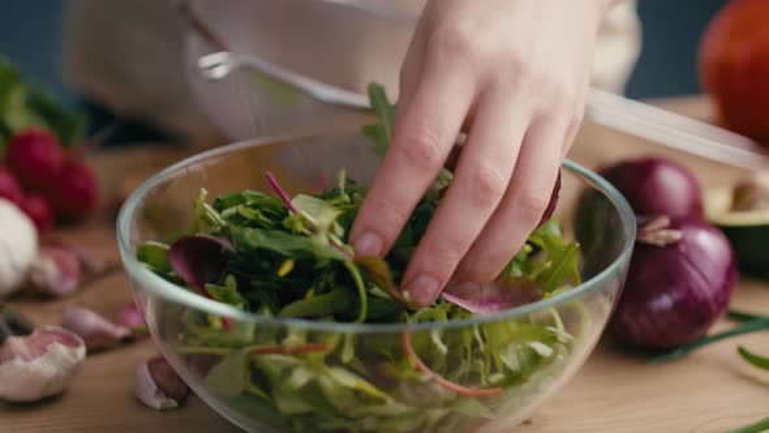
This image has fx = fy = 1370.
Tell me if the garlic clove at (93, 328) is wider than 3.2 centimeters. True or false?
false
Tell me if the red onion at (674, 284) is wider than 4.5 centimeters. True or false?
true
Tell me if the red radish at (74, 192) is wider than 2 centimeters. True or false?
true
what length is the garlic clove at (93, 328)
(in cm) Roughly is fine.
3 centimeters
